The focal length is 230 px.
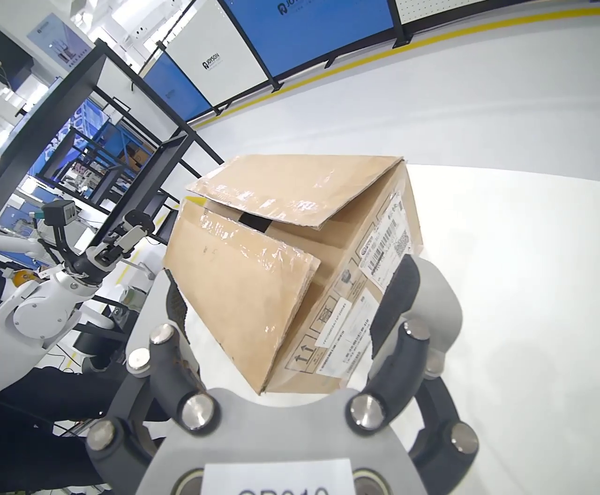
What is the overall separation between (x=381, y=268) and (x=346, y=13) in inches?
97.33

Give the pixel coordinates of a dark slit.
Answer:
(253,221)

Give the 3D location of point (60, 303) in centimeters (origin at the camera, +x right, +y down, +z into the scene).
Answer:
(-40.2, 9.4, 35.8)

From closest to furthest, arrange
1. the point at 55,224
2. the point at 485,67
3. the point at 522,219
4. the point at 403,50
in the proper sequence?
the point at 522,219, the point at 55,224, the point at 485,67, the point at 403,50

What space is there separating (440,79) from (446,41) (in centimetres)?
46.9

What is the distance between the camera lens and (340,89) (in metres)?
1.929

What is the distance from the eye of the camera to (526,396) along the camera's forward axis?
0.199 metres

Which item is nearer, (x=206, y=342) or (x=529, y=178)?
(x=529, y=178)

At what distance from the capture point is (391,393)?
0.061 metres

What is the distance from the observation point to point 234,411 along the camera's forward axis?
57 mm

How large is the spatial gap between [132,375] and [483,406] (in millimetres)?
300

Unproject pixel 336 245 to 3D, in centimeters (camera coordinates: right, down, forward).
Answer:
(3.3, 0.0, 19.9)

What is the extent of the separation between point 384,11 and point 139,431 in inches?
100.53

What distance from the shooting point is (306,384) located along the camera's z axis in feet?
0.725

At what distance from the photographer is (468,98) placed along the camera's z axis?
3.753 feet

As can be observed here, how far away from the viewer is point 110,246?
0.367 meters

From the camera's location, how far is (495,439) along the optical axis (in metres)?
0.197

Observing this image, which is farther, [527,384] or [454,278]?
[454,278]
